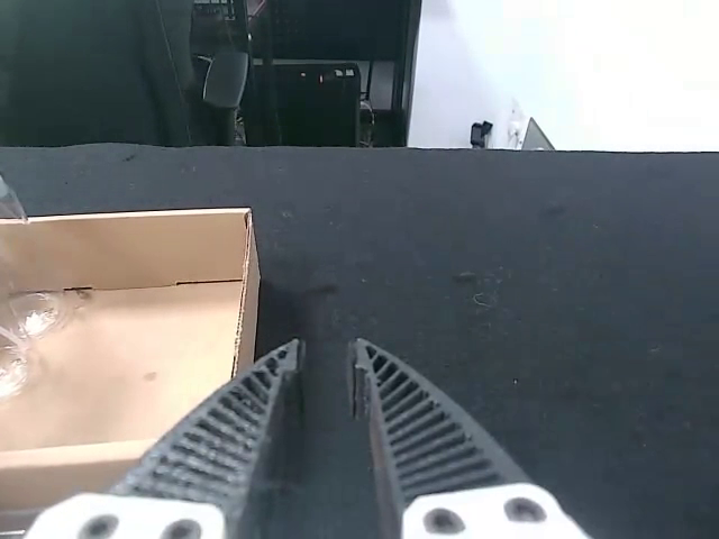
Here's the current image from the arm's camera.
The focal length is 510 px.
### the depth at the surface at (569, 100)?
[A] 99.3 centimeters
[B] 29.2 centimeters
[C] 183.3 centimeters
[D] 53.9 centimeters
[A] 99.3 centimeters

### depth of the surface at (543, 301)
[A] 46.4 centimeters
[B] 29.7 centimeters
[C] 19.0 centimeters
[B] 29.7 centimeters

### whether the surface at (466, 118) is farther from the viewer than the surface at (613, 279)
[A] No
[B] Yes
[B] Yes

